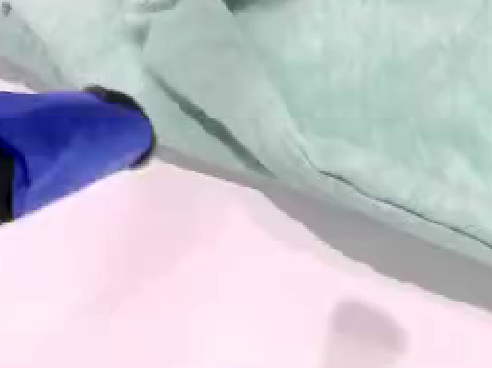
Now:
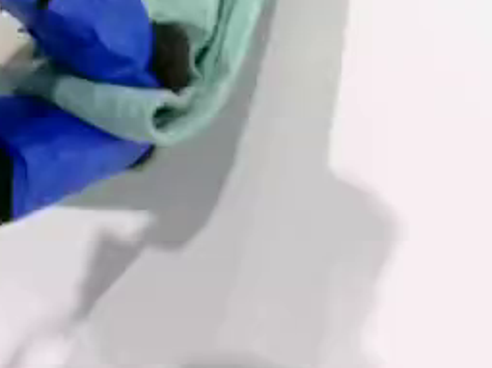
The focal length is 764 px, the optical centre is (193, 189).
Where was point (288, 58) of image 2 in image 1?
out of view
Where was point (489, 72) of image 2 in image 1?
out of view
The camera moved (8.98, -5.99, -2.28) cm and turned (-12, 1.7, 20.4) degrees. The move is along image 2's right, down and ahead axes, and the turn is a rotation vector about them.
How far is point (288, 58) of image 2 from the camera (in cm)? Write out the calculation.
Same point in image 1: out of view, so can't triangulate
Estimated depth ≈ 11.1 cm
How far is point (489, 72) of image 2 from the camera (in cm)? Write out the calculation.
Same point in image 1: out of view, so can't triangulate
Estimated depth ≈ 9.4 cm
